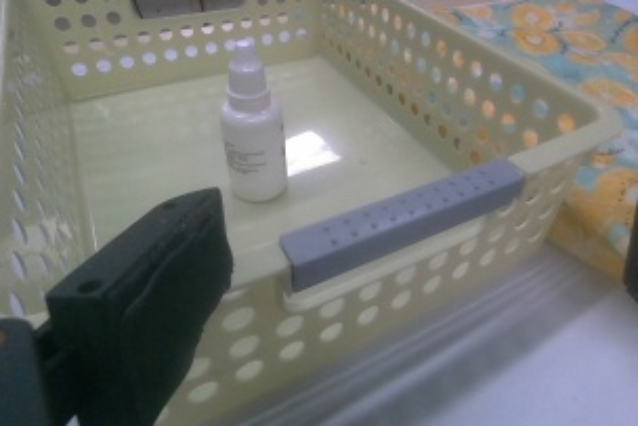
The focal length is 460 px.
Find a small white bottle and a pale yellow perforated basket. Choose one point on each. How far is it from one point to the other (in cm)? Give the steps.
Small white bottle: at (252, 141), depth ≈ 22.4 cm
Pale yellow perforated basket: at (1, 200), depth ≈ 12.9 cm
Gap in the image plane ≈ 5.1 cm
Depth gap = 22.4 - 12.9 = 9.5 cm
Total distance = sqrt(gap in the image plane^2 + depth gap^2) = sqrt(5.1^2 + 9.5^2) = 10.8 cm
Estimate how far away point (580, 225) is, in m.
0.226
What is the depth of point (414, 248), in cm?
16.4
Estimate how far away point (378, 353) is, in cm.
18.8
